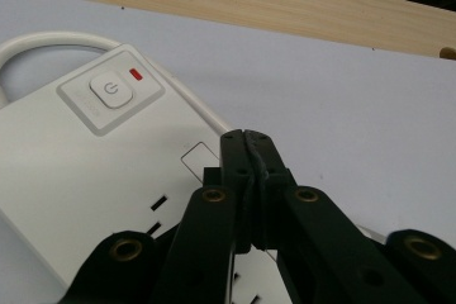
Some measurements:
(1) Calling sorted(objects, key=lambda o: o.y) on pixel coordinates with y pointing down, which is first, the power strip or the power button located at (110, 89)?
Solution: The power button.
(2) Drag the power button located at (110, 89) horizontally toward the nearest side edge of the frame. Which of its sides is at the front, left or right?
Solution: Left.
